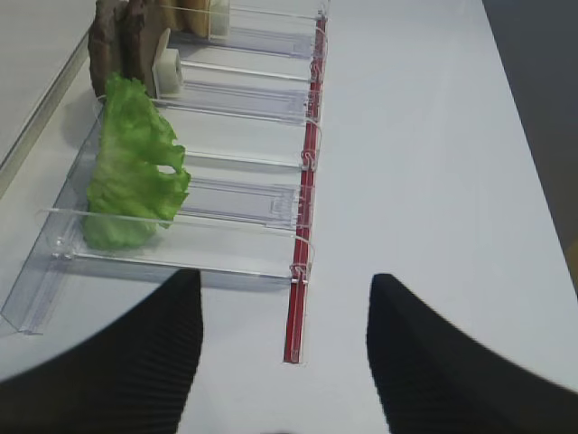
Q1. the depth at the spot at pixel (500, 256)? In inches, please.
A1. 13.4

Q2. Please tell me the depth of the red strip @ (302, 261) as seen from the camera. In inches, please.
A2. 12.7

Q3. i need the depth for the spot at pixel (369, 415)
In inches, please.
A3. 10.4

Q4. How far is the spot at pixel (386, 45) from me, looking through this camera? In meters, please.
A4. 0.493

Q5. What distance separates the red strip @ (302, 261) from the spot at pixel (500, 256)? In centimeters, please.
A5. 15.3

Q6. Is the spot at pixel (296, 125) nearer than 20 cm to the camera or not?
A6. nope

